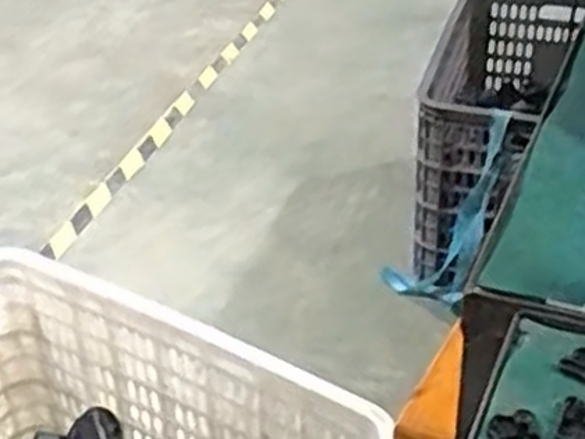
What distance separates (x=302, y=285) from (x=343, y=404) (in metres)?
0.714

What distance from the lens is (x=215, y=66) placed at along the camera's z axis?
8.295 feet

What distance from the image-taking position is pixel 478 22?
6.582 feet

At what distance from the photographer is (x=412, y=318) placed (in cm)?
170.3

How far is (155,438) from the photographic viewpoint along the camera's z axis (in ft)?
4.054

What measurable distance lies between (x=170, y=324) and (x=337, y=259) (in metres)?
0.779

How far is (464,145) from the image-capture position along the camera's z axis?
1.542 meters

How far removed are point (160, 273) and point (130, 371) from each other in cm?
84.5

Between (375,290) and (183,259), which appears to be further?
(183,259)

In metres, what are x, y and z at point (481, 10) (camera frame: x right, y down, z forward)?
(0.388, -0.430, 1.964)

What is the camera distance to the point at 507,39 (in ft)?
6.454

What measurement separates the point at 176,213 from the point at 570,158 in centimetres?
148.0

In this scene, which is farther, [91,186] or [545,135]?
[91,186]

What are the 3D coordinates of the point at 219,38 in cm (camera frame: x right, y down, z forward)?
(-19.4, -48.4, 259.1)

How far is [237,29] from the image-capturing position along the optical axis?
103.90 inches

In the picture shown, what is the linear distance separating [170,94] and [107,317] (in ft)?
4.385

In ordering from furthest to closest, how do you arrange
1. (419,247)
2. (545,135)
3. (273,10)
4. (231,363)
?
(273,10), (419,247), (231,363), (545,135)

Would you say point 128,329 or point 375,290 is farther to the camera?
point 375,290

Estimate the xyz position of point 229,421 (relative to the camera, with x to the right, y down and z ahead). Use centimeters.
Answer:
(-7.3, 23.3, 112.5)

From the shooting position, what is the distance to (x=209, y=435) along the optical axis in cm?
116.8

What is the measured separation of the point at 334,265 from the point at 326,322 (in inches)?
9.01

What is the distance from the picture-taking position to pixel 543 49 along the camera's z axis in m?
1.913

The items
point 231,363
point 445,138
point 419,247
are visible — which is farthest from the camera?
point 419,247
